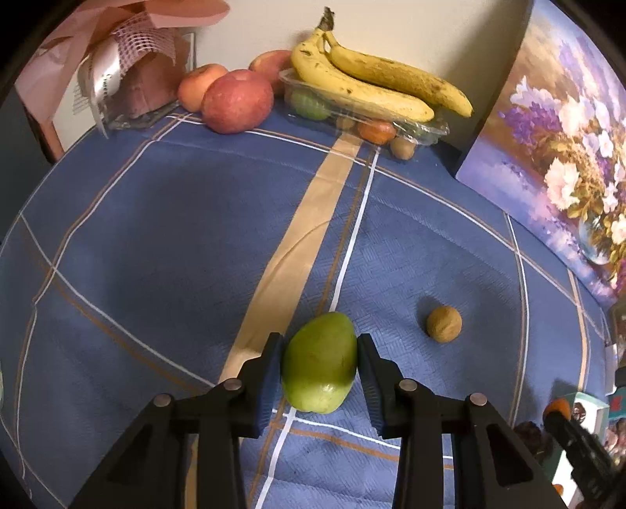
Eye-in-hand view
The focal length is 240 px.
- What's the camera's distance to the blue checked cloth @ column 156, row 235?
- 15cm
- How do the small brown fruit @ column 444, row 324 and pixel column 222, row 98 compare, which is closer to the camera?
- the small brown fruit @ column 444, row 324
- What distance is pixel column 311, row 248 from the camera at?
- 16cm
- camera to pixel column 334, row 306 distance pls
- 15cm
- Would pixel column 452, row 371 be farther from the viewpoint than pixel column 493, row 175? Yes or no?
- no
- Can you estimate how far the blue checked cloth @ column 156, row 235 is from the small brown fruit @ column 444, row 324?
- 21cm
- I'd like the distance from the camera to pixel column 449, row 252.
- 19cm
